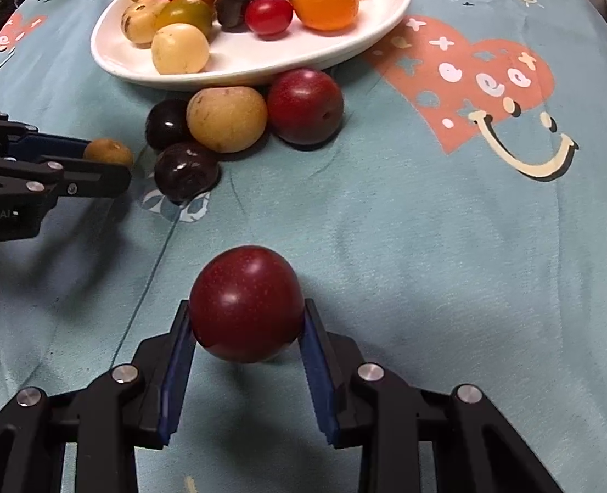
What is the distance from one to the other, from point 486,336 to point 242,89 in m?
0.162

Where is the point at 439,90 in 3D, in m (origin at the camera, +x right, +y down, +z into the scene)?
(0.088, -0.094, 0.183)

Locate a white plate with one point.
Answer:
(385,9)

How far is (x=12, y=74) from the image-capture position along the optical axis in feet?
0.796

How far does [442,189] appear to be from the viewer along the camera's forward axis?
160mm

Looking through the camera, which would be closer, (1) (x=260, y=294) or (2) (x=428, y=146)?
(1) (x=260, y=294)

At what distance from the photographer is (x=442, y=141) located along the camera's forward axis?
17.1 cm

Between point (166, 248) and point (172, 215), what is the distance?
0.019 m

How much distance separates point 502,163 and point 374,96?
0.085 metres

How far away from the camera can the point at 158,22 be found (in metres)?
0.181

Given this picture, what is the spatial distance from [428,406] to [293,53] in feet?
0.671

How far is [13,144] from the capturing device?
0.114 meters

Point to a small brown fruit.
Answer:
[107,151]

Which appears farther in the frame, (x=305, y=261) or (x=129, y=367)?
(x=305, y=261)

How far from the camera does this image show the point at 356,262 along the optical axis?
0.492ft

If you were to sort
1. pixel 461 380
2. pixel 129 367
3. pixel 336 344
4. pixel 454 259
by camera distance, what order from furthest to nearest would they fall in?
pixel 454 259 → pixel 461 380 → pixel 336 344 → pixel 129 367

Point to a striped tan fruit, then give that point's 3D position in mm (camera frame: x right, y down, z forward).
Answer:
(226, 118), at (-35, -60, 146)

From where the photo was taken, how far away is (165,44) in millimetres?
159

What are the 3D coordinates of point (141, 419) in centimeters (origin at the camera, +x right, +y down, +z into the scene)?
(-3.5, 4.1, 6.3)

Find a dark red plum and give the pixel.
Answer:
(247, 301)

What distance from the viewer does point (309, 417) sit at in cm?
12.6
